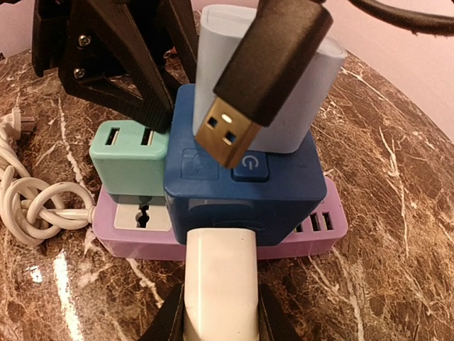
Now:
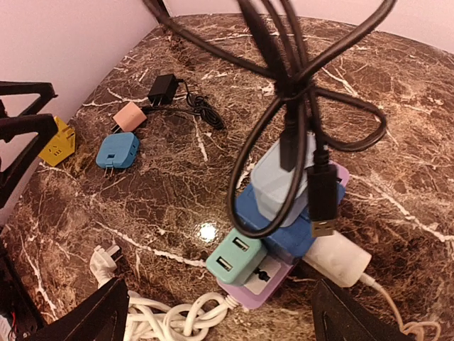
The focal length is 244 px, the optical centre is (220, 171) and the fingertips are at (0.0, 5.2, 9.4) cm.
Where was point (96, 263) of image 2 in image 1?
[4, 118]
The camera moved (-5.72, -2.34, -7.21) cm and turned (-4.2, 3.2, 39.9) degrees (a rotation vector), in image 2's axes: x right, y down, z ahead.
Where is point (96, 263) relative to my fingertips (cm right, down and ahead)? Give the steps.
Same point in image 1: (4, 118)
Lens distortion: too large to triangulate
Depth by eye ≈ 23.8 cm
Right of the camera ≈ -14.1 cm
Down from the camera ≈ 10.4 cm
Offset = (right, down, depth) - fingertips = (-14.1, 10.4, 23.8) - (0.0, 5.2, 9.4) = (-14.1, 5.2, 14.4) cm
Would closing now pinch that exact spot? no
